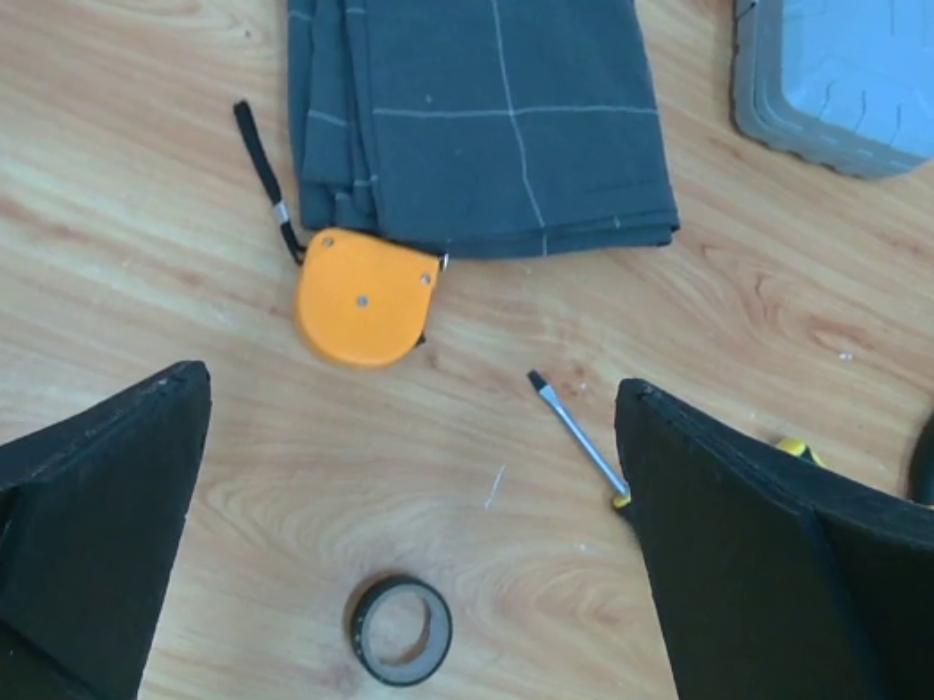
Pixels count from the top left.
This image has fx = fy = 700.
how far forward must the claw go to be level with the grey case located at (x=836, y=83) 259 mm
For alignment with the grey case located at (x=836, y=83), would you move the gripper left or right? right
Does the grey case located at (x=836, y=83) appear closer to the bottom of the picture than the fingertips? nope
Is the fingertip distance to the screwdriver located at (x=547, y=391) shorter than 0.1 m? nope
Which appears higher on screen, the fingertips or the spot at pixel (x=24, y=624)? the fingertips
